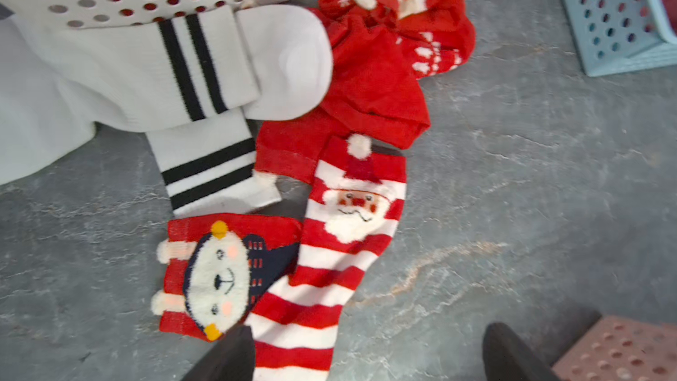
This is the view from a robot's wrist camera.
Would sliding the white sock near <206, 150> a little rightward in the image bring it nearer to the red-and-white striped Santa sock near <359, 184>?

yes

After a 90-degree counterclockwise rotation of the image, is the red-and-white striped Santa sock near <359, 184> positioned above or below the white sock near <206, 150>?

above

